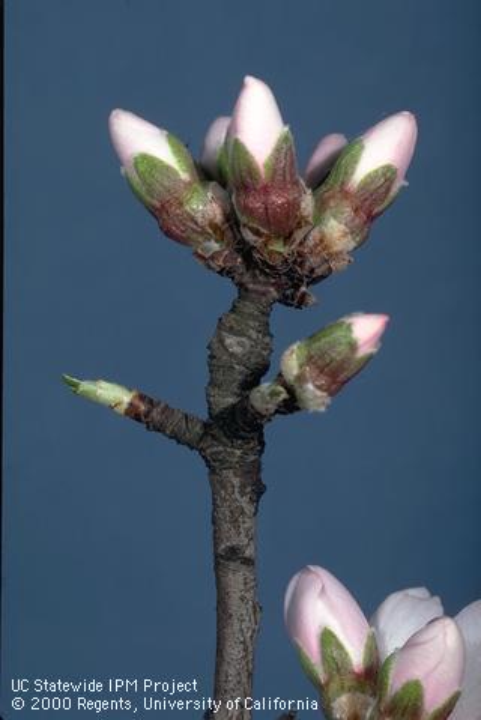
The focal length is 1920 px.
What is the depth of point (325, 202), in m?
0.162
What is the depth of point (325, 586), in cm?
15.8
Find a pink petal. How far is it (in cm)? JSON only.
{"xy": [256, 119], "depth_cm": 15.6}
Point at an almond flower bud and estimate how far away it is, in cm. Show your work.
Position in the image: (359, 190)
Opposite edges: (307, 274), (408, 113)
Apparent span = √((408 − 307)² + (274 − 113)²) = 190 px
Physical span ≈ 1.6 cm
Distance = focal length × physical span / apparent span = 1920 × 1.6 / 190 = 16.2 cm
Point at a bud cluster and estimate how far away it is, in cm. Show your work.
Position in the image: (266, 188)
Opposite edges: (125, 176), (393, 197)
Apparent span = √((393 − 125)² + (197 − 176)²) = 269 px
Physical span ≈ 2.3 cm
Distance = focal length × physical span / apparent span = 1920 × 2.3 / 269 = 16.4 cm
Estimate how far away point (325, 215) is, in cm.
16.1
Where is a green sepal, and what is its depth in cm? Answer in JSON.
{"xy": [281, 161], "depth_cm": 15.6}
